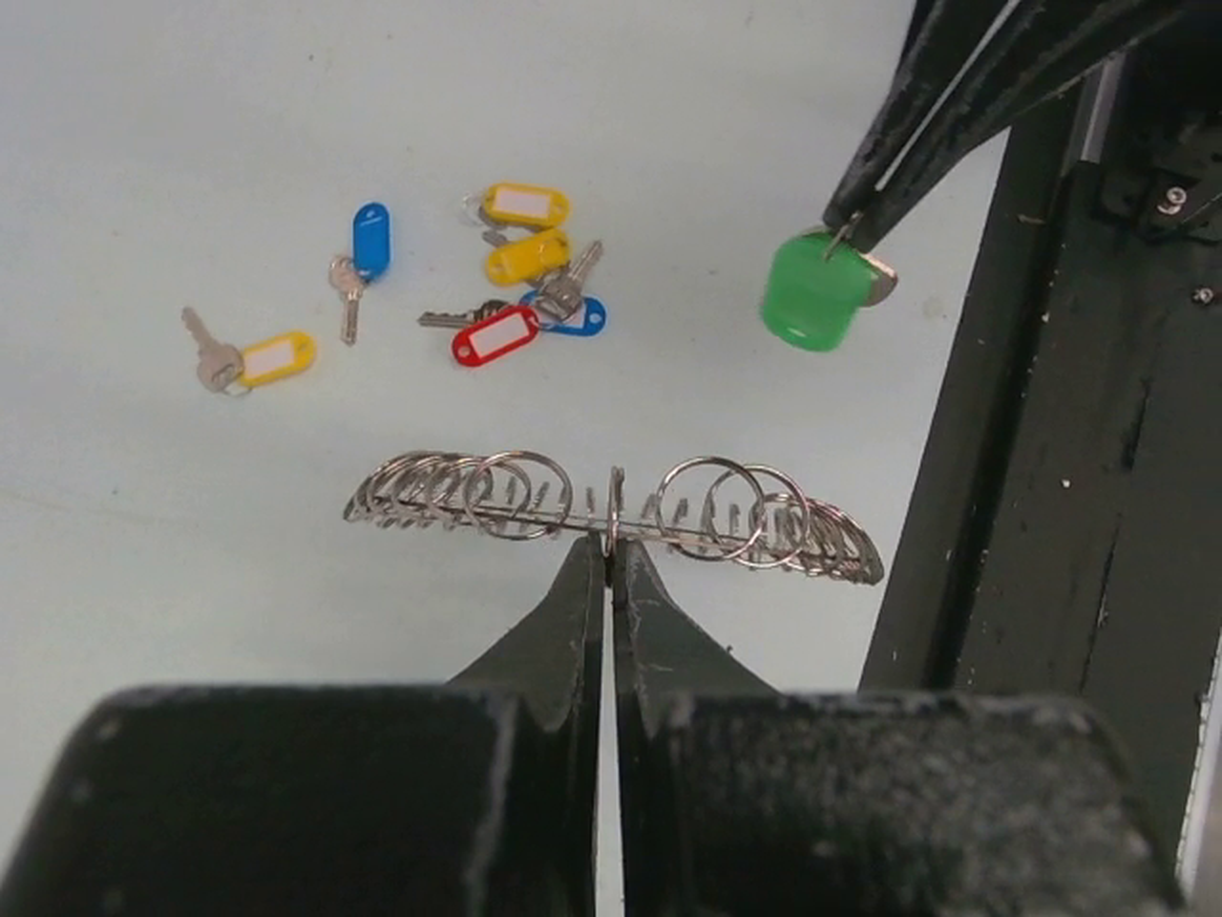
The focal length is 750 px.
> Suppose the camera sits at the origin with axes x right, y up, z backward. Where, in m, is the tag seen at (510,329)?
(-0.057, 0.071, -0.397)
